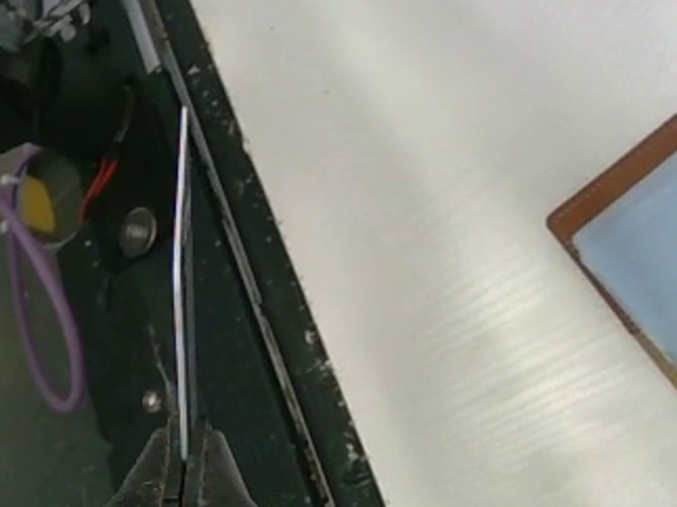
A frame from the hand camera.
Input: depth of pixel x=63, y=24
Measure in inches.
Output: Approximately 21.9 in.
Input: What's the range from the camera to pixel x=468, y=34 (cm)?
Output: Its depth is about 39.0 cm.
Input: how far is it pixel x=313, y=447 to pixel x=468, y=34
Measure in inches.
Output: Somewhere around 8.0 in.
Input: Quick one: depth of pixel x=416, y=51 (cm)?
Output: Somewhere near 40.3 cm.
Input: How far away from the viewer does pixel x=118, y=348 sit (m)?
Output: About 0.472 m.
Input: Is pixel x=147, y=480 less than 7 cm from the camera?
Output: no
